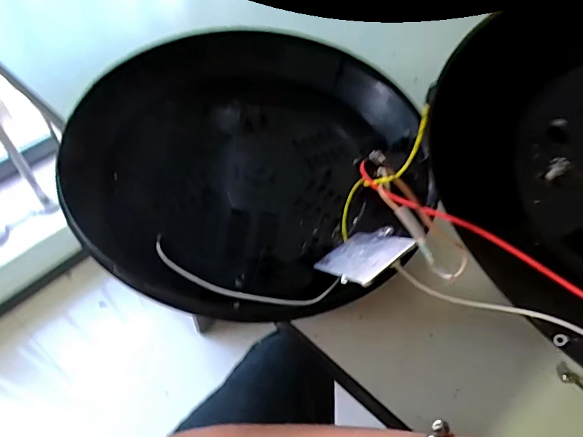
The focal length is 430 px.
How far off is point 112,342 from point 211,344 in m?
0.387

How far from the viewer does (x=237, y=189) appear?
0.326 metres

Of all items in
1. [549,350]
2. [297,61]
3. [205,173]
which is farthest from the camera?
[297,61]

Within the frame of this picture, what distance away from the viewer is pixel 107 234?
10.55 inches

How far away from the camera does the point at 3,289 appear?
1.041m

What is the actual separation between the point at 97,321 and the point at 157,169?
1.241m

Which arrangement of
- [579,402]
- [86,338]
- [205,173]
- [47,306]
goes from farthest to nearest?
[86,338], [47,306], [205,173], [579,402]

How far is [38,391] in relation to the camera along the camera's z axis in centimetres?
133.6

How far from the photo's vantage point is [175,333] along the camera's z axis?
5.474 ft

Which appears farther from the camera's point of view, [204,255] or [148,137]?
[148,137]

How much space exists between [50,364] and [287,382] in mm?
1087

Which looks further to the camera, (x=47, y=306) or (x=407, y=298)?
(x=47, y=306)

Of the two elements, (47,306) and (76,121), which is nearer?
(76,121)

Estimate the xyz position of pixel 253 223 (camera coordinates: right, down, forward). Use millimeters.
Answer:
(-27, 4, 310)

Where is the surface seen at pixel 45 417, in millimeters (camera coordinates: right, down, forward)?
(-775, 630, 1398)

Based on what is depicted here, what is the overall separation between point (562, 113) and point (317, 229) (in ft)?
0.548

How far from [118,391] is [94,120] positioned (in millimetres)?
1515

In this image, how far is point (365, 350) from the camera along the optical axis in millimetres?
271

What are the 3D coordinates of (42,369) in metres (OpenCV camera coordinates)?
(-0.731, 0.447, 1.304)

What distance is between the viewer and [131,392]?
1607 mm

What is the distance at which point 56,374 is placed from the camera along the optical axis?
135.5cm

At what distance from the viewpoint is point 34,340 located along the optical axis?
1216 mm

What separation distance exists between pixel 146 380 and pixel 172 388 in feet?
0.380
